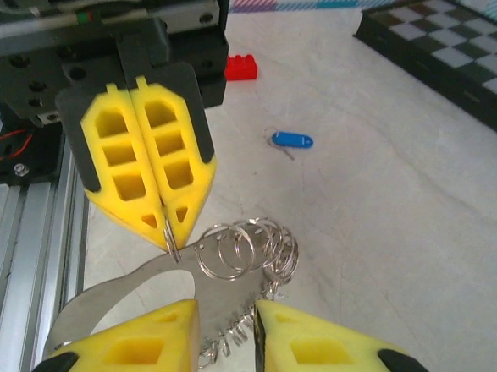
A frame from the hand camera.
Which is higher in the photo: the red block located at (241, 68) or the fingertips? the red block located at (241, 68)
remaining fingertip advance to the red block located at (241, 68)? ~41.7 cm
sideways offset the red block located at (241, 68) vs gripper right by 2.3 cm
